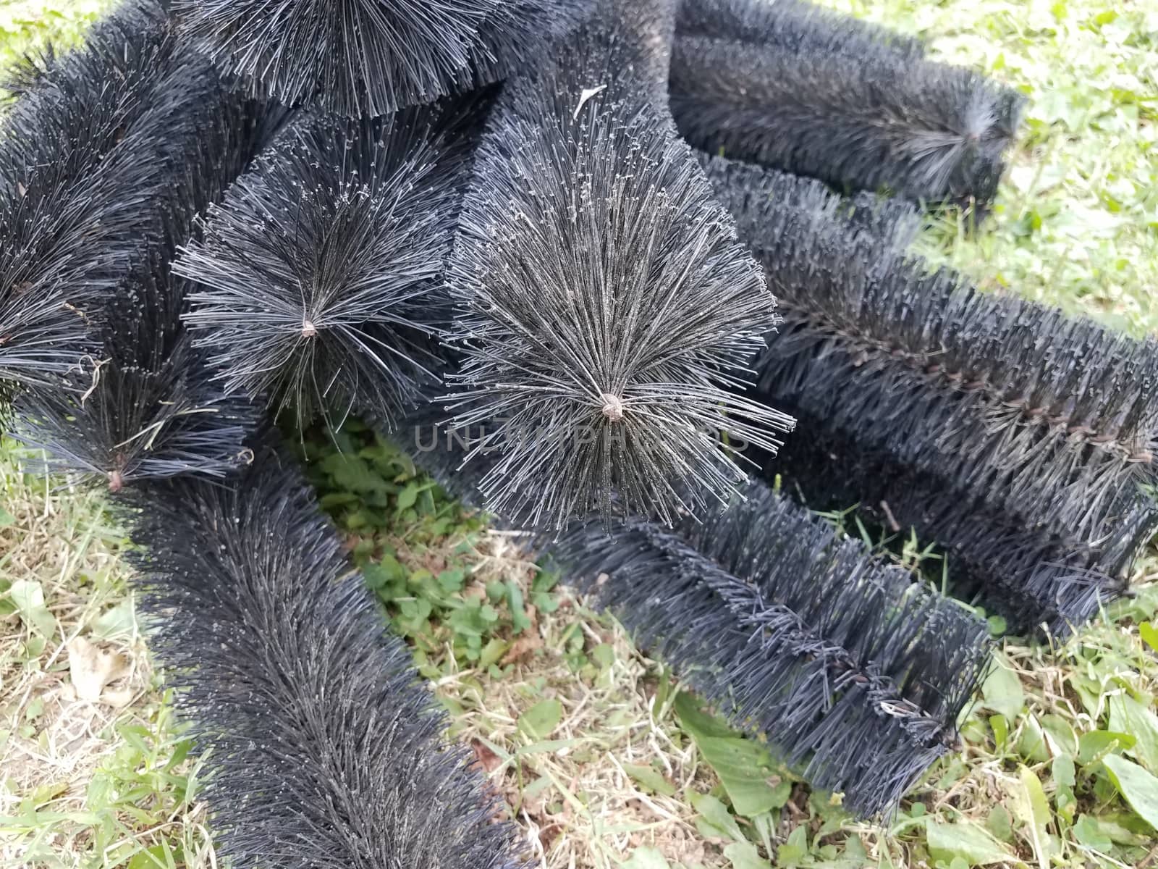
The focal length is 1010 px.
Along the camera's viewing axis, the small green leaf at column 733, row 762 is 458 millimetres out.
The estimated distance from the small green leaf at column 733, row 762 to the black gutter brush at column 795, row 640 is 84 millimetres.
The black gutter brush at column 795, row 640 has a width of 88 millimetres.
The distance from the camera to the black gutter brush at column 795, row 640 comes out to 408 millimetres.
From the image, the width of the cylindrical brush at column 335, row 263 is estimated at 98 millimetres.
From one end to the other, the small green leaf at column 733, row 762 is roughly 67 millimetres.
